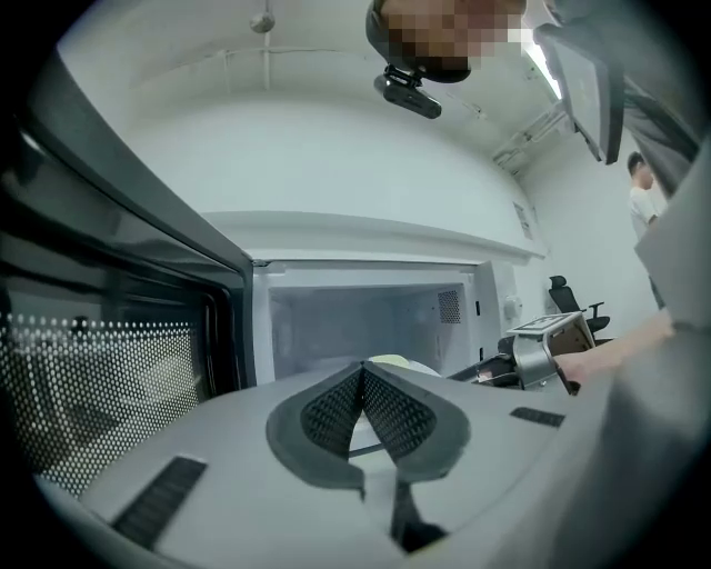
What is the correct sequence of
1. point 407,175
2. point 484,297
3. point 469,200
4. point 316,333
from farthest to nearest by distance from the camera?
point 469,200 > point 407,175 > point 316,333 > point 484,297

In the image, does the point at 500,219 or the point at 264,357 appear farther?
the point at 500,219

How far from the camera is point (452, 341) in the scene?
0.260 m

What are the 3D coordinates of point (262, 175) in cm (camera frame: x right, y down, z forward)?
(-54.7, -61.6, 78.2)

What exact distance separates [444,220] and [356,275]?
3.923 feet

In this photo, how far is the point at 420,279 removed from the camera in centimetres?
21.7

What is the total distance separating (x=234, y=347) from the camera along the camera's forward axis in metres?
0.107

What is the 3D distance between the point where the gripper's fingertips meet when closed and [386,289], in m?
0.117

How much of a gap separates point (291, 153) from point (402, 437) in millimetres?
1267

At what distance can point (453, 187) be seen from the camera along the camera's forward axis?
124.1 centimetres

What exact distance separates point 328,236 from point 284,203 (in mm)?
305

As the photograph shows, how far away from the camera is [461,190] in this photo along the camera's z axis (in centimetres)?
126.9

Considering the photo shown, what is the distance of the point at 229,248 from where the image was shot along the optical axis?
0.104 m

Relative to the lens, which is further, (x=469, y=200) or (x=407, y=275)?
(x=469, y=200)

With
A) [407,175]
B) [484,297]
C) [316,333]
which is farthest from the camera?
[407,175]

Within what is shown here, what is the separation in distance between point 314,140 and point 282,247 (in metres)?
0.784

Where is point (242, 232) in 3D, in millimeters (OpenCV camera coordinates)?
(-662, -287, 826)

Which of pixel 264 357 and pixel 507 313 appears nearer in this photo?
pixel 264 357

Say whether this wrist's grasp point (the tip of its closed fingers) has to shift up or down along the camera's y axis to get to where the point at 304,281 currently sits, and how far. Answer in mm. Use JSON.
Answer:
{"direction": "up", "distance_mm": 55}

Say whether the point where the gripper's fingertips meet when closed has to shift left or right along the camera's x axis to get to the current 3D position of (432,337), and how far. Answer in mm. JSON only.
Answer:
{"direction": "right", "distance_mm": 138}

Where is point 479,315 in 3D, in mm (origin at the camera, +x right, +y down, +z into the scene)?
(201, 53, 243)

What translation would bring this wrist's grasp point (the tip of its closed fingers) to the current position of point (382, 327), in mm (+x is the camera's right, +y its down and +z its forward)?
(59, 71, 351)

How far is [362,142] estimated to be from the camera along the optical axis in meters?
1.037

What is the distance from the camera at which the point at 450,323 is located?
0.267m

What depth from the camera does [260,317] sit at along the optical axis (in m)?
0.158

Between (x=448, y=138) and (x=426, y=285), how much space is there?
2.343 m

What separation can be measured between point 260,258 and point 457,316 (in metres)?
0.293
